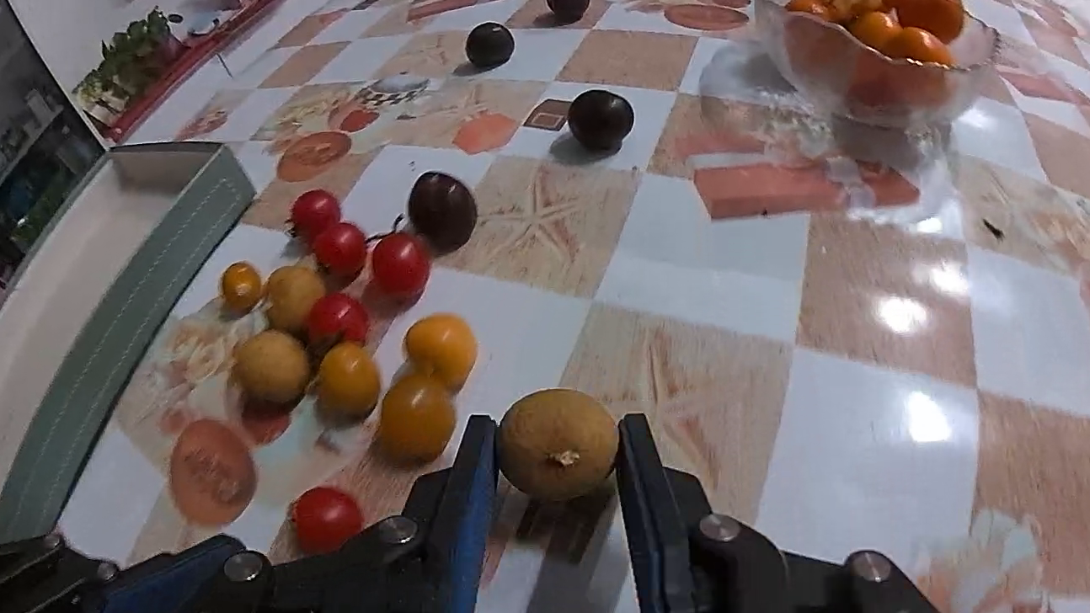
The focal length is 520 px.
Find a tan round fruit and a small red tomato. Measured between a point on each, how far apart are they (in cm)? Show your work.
Tan round fruit: pixel (559, 439), depth ≈ 10.5 cm
Small red tomato: pixel (325, 515), depth ≈ 12.3 cm
Gap in the image plane ≈ 7.0 cm
Depth gap = 12.3 − 10.5 = 1.8 cm
Distance = √(gap in the image plane² + depth gap²) = √(7.0² + 1.8²) = 7.2 cm
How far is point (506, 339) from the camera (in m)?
0.16
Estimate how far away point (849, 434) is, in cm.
12.4
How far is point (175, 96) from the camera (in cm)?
133.4
